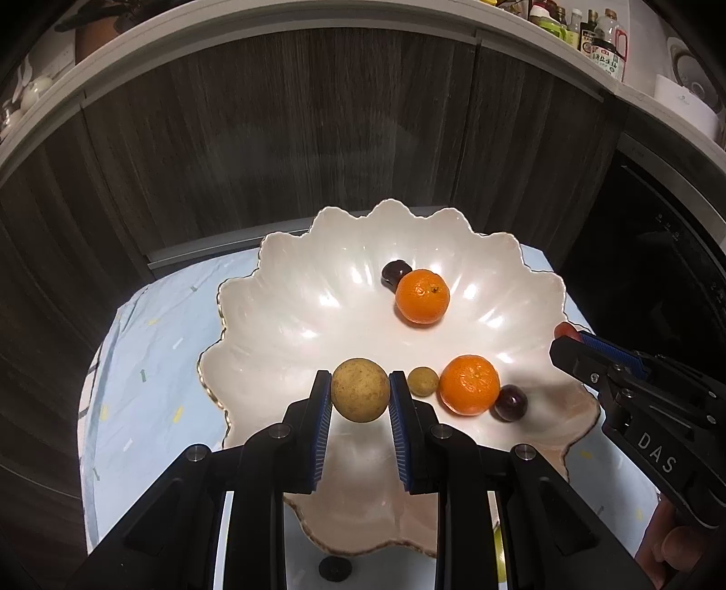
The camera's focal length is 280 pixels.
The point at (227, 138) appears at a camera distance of 30.4 cm.
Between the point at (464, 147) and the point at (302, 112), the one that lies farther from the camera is the point at (464, 147).
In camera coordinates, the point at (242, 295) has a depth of 19.7 cm.
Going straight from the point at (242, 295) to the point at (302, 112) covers 27.8 cm.
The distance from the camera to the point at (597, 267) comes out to 50.6 cm.
